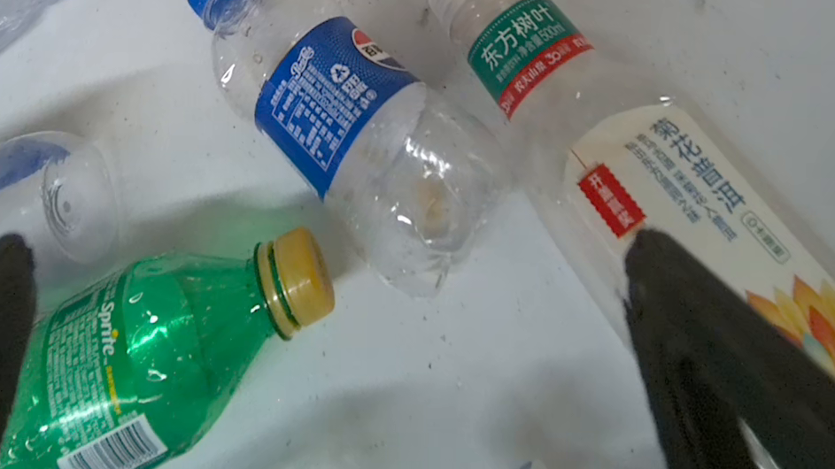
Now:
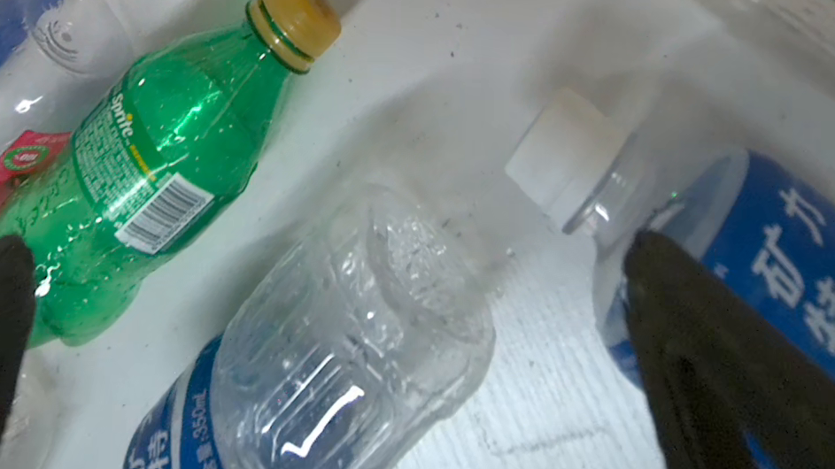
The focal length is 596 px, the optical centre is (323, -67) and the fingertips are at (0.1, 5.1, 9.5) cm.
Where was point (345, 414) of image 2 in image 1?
out of view
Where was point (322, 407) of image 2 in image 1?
out of view
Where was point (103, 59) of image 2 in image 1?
[86, 237]
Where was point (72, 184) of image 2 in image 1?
[33, 385]
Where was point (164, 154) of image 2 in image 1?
[137, 388]
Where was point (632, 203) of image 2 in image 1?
out of view
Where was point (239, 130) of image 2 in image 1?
[201, 372]
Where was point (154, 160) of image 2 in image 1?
[125, 390]
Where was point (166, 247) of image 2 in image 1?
out of view
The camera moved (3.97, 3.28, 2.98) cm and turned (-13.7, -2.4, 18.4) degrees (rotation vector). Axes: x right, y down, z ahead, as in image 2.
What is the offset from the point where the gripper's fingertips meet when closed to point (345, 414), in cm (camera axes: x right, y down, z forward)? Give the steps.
In image 1: out of view, so can't triangulate
Depth by eye ≈ 17.1 cm
Right of the camera ≈ 0.6 cm
Down from the camera ≈ 12.9 cm
From the fingertips = (right, down, depth) − fingertips = (0.6, 12.9, 17.1) − (0.1, 5.1, 9.5) = (0.5, 7.8, 7.6) cm
Between the fingers? no
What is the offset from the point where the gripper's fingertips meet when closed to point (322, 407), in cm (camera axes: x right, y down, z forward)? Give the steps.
In image 1: out of view, so can't triangulate
Depth by eye ≈ 17.2 cm
Right of the camera ≈ -0.1 cm
Down from the camera ≈ 12.8 cm
From the fingertips = (right, down, depth) − fingertips = (-0.1, 12.8, 17.2) − (0.1, 5.1, 9.5) = (-0.2, 7.7, 7.7) cm
Between the fingers? no
